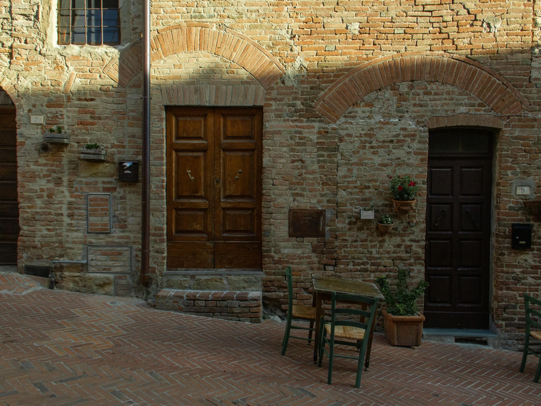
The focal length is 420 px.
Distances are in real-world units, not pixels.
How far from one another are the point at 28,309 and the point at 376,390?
14.5ft

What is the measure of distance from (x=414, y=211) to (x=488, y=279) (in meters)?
1.60

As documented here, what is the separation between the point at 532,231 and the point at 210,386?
196 inches

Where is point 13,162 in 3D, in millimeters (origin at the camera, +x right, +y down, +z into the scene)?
(-4237, -672, 7047)

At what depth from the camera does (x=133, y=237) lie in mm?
6306

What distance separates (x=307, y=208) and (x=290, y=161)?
725 mm

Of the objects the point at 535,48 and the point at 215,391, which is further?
the point at 535,48

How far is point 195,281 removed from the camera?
621cm

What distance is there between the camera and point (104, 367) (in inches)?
163

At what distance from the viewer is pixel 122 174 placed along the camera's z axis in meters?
6.20

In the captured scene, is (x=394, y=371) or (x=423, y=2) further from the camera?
(x=423, y=2)

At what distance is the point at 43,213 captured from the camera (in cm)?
636

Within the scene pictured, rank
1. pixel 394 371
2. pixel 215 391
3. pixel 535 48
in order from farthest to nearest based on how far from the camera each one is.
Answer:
pixel 535 48 > pixel 394 371 > pixel 215 391

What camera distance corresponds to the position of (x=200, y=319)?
18.8ft

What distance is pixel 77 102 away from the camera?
630 cm

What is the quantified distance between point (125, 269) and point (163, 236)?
757 mm

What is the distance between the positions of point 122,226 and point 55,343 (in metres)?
2.09

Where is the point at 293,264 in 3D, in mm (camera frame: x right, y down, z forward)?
(333, 895, 6181)

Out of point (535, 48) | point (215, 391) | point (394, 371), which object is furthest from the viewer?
point (535, 48)

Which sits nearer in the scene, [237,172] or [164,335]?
[164,335]

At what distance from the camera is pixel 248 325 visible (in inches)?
226

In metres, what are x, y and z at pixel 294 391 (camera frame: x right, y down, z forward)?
(0.22, 1.75, 3.94)

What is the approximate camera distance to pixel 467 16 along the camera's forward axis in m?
5.94
